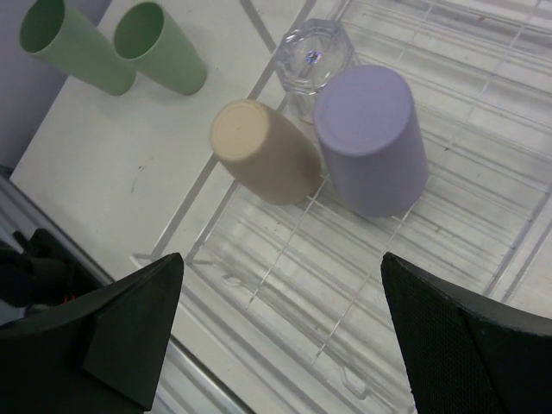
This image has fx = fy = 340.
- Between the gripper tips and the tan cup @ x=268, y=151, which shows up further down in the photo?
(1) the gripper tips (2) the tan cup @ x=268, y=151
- 1
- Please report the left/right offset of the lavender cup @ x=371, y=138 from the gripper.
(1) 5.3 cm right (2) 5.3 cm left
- 1
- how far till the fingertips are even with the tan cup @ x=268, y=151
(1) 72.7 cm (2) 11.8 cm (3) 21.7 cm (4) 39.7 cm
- 2
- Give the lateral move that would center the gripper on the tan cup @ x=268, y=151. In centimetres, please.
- 1.0 cm left
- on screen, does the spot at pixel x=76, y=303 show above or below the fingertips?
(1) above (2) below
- 2
